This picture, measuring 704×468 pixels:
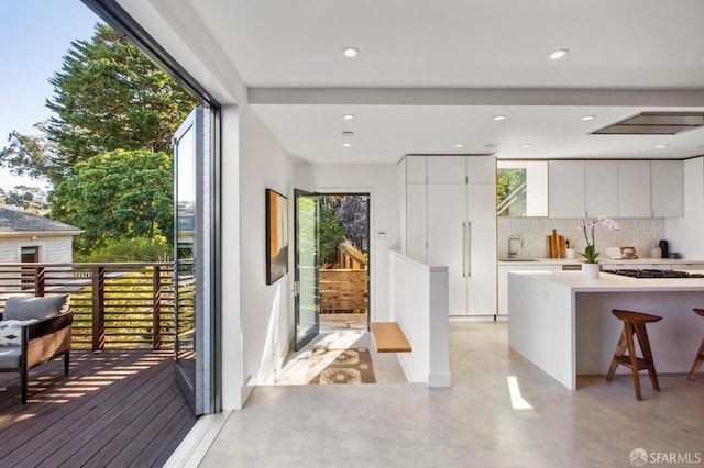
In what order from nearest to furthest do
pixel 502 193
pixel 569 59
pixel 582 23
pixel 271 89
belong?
pixel 582 23
pixel 569 59
pixel 271 89
pixel 502 193

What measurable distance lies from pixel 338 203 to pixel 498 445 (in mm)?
6637

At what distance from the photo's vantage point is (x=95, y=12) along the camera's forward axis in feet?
4.66

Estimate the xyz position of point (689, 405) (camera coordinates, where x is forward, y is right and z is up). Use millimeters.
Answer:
(2498, 2394, -1223)

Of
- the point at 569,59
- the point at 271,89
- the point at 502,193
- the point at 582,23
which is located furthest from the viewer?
the point at 502,193

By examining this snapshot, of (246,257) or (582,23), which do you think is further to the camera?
(246,257)

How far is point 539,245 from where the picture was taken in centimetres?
535

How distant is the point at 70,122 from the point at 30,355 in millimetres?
3008

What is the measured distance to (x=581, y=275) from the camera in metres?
3.39

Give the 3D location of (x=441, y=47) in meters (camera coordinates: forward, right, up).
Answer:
(2.23, 0.57, 1.18)

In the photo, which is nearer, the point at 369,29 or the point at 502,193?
the point at 369,29

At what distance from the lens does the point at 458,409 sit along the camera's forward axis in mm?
2467

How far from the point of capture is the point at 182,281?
8.96 ft

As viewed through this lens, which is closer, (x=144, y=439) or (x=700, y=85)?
(x=144, y=439)

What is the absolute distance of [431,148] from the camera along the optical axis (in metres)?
4.47

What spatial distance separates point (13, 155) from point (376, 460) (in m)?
2.37

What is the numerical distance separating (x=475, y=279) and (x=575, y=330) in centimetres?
192

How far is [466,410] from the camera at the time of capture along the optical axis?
246cm

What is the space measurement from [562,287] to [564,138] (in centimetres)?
201

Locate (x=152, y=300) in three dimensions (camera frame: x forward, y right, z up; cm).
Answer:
(401, -227, -76)

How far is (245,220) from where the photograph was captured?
2703mm

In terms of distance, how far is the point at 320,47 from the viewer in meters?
2.22

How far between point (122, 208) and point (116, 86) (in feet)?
8.32
